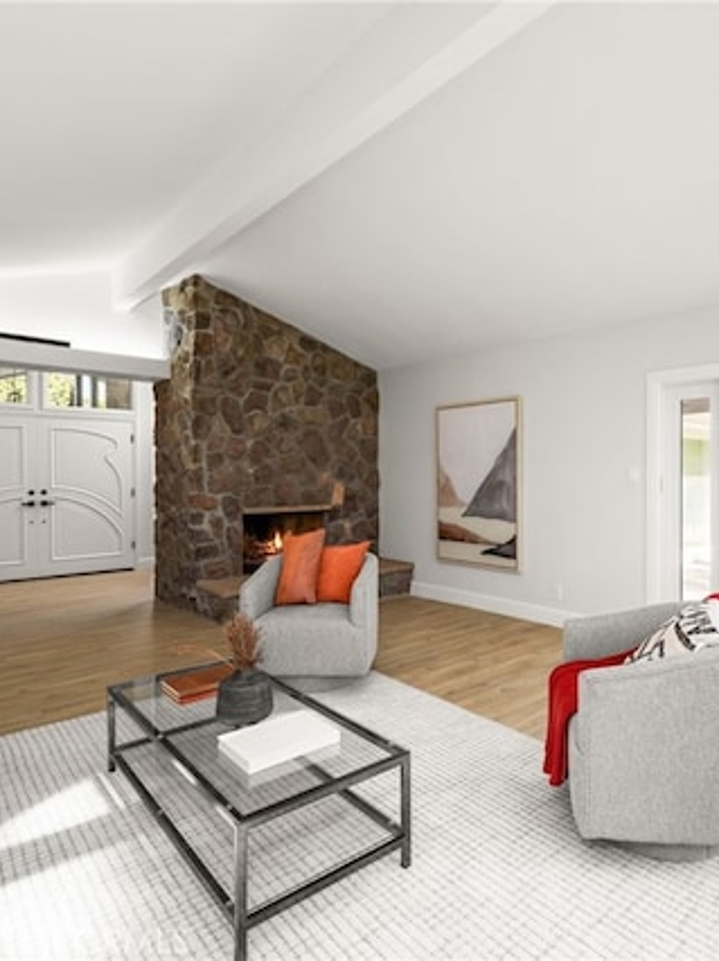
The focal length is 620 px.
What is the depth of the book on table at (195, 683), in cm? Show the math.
Opposite edges: (161, 689), (232, 669)
Actual size ≈ 30.1 cm
Size in the image = sqrt((232 - 161)^2 + (689 - 669)^2) = 74 px
Depth = focal length * actual size / size in the image = 620 * 30.1 / 74 = 252.2 cm
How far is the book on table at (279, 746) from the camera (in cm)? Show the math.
Opposite edges: (224, 756), (337, 725)
Actual size ≈ 36.8 cm
Size in the image = sqrt((337 - 224)^2 + (756 - 725)^2) = 117 px
Depth = focal length * actual size / size in the image = 620 * 36.8 / 117 = 195.0 cm
